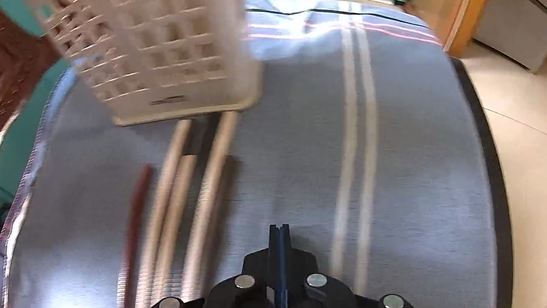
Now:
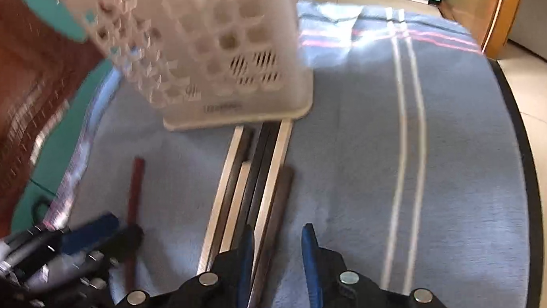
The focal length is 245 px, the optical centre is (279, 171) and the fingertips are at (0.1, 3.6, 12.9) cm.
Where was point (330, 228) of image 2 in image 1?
[275, 216]
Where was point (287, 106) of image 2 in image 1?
[231, 97]
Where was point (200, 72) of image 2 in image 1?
[146, 64]
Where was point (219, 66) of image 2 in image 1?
[164, 59]
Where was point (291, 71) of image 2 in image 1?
[235, 62]
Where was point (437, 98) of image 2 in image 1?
[389, 86]
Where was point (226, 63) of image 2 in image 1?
[171, 55]
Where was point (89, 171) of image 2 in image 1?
[44, 170]
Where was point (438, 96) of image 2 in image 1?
[391, 85]
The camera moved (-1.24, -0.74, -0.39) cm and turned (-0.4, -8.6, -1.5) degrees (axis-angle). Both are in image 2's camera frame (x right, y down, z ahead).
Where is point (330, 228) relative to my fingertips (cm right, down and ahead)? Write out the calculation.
In image 1: (275, 216)
Lens distortion: too large to triangulate
Depth ≈ 13.8 cm
Right of the camera = (x − centre x) × depth / focal length = (330 − 279) × 13.8 / 245 = 2.9 cm
Down from the camera = (y − centre y) × depth / focal length = (228 − 171) × 13.8 / 245 = 3.2 cm
From the fingertips = (right, down, depth) − fingertips = (2.9, 3.2, 13.8) − (0.1, 3.6, 12.9) = (2.8, -0.4, 0.9) cm
If I closed now, would that point be between the fingertips? maybe
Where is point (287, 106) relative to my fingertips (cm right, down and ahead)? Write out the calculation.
In image 1: (231, 97)
Lens distortion: too large to triangulate
Depth ≈ 17.4 cm
Right of the camera = (x − centre x) × depth / focal length = (287 − 279) × 17.4 / 245 = 0.6 cm
Down from the camera = (y − centre y) × depth / focal length = (106 − 171) × 17.4 / 245 = -4.6 cm
From the fingertips = (right, down, depth) − fingertips = (0.6, -4.6, 17.4) − (0.1, 3.6, 12.9) = (0.5, -8.2, 4.5) cm
If I closed now, would that point be between the fingertips? no
